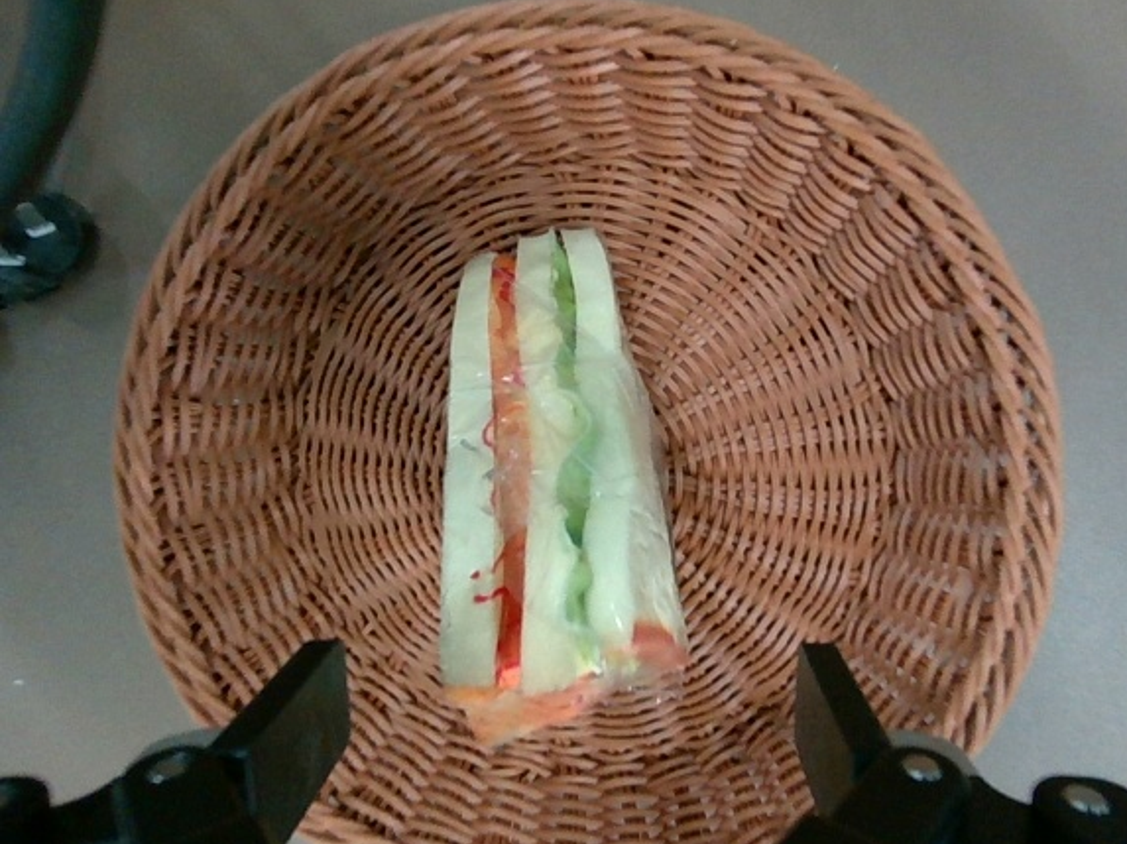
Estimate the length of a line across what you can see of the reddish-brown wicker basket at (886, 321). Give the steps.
Physical span ≈ 28.8 cm
Edges: (117, 434), (1059, 434)
Span in pixels = 1059 - 117 = 942 px
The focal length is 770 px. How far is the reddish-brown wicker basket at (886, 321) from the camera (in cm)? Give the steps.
Distance = focal length · physical span / span in pixels = 770 · 28.8 / 942 = 23.5 cm
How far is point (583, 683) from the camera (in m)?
0.16
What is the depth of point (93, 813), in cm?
10.1
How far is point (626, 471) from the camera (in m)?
0.19
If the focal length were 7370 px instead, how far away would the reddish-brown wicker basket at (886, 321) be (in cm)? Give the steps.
Distance = focal length · physical span / span in pixels = 7370 · 28.8 / 942 = 225.3 cm
